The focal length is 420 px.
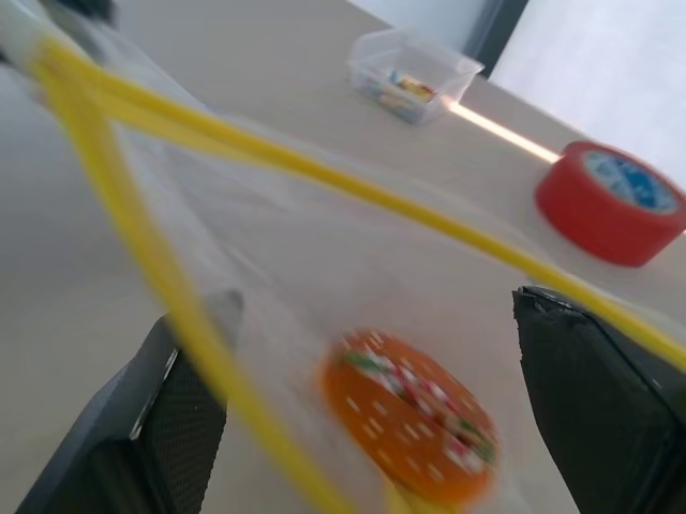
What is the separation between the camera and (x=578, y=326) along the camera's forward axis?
7.6 centimetres

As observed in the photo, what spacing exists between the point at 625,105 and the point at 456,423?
0.67m

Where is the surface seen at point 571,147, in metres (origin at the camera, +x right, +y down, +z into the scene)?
(0.203, -0.095, 0.363)

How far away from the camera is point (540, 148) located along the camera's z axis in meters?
0.45

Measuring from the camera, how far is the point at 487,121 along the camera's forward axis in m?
0.45

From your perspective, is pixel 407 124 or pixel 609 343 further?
pixel 407 124

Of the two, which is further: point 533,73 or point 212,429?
point 533,73

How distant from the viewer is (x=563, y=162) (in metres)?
0.35

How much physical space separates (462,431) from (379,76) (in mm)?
343

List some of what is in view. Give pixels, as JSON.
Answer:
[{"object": "clear plastic bag", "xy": [321, 246]}]

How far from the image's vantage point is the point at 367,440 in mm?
149

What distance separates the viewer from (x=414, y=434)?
0.15m

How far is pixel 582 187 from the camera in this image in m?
0.33

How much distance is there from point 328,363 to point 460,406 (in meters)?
0.05

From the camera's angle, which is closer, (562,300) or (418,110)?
(562,300)

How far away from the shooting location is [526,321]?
3.67 inches

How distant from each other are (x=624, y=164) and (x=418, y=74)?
21.5 centimetres

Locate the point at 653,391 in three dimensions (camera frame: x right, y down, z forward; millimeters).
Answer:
(46, 20, 61)
